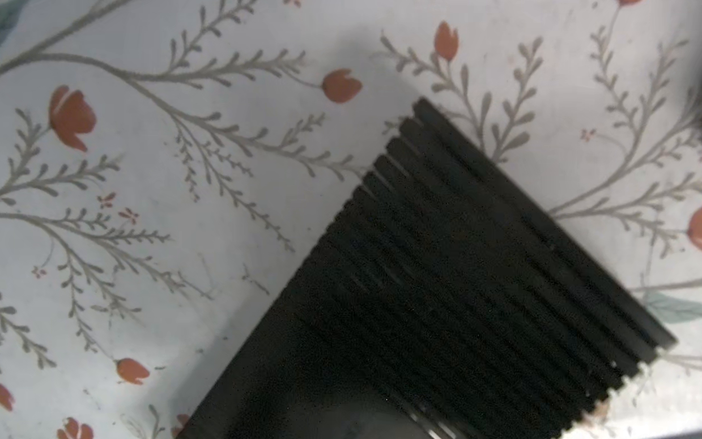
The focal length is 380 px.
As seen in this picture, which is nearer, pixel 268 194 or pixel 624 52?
pixel 624 52

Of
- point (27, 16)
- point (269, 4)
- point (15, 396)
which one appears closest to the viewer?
point (269, 4)

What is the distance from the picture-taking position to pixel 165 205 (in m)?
0.123

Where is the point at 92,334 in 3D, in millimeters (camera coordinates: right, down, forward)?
(-84, 37, 139)

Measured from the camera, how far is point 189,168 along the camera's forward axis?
11.9 centimetres

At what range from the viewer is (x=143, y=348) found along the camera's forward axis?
0.134 meters

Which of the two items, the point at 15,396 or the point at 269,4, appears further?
the point at 15,396

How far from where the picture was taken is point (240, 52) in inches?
4.31

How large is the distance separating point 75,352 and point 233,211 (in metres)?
0.078

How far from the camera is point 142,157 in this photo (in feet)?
0.403

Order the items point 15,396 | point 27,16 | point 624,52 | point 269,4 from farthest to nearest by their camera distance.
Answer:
point 15,396, point 27,16, point 269,4, point 624,52

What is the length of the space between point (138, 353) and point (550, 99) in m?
0.143

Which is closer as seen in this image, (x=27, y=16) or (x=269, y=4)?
(x=269, y=4)

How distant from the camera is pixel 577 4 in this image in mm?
84

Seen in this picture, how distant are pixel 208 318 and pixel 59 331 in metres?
0.056

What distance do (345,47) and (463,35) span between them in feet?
0.095

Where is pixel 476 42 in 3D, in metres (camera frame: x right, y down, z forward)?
(0.030, -0.039, 0.091)

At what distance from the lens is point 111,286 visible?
0.437ft

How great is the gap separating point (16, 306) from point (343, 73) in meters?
0.133

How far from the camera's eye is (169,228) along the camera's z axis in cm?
12.4

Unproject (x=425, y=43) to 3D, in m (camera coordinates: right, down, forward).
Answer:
(0.019, -0.039, 0.095)

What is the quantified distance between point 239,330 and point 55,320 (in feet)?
0.218

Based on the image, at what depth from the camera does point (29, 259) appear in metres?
0.141
